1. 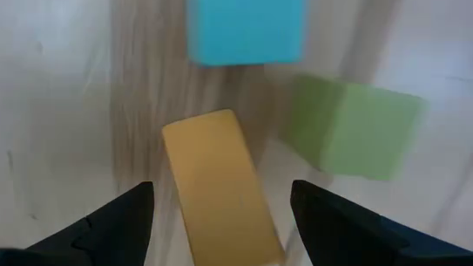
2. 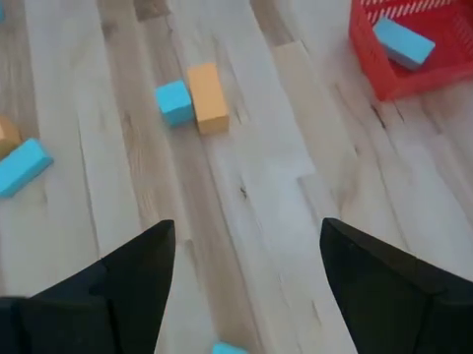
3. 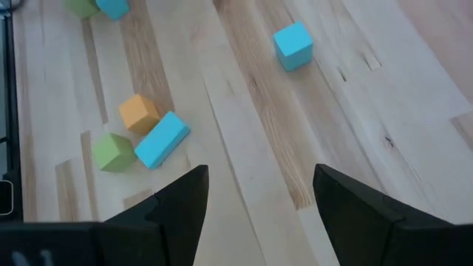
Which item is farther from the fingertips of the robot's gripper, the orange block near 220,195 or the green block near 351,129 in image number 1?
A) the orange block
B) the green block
B)
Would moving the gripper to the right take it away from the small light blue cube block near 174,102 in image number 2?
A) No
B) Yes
B)
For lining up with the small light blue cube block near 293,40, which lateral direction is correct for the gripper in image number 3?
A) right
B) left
A)
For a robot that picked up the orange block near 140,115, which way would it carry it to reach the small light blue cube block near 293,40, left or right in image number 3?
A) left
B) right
B)
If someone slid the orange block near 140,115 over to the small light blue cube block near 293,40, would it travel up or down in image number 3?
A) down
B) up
B)
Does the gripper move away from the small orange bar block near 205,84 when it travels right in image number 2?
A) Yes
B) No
A)
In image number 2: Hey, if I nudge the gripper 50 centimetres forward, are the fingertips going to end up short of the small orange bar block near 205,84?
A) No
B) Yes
A)
